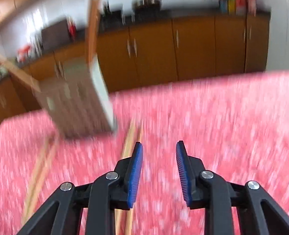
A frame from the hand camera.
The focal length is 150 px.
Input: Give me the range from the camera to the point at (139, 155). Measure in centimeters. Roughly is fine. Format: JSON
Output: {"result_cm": 11}
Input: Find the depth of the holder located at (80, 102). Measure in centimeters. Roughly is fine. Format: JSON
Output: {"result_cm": 26}
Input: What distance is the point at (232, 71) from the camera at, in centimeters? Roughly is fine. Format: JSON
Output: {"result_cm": 146}
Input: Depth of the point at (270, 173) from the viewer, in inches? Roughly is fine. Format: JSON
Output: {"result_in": 7}
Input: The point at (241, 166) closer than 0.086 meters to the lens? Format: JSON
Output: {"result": false}
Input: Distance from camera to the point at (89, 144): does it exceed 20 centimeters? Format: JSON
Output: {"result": true}
